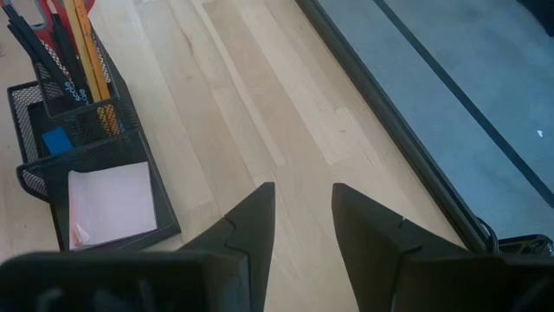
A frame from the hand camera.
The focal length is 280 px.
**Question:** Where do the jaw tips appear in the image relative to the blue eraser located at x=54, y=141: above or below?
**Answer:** Below.

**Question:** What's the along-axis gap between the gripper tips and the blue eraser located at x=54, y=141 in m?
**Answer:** 0.169m.

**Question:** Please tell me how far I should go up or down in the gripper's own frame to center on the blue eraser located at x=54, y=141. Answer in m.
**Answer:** 0.030m down.

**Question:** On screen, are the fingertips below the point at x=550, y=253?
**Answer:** No.

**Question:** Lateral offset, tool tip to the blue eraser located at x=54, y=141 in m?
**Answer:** 0.232m left.

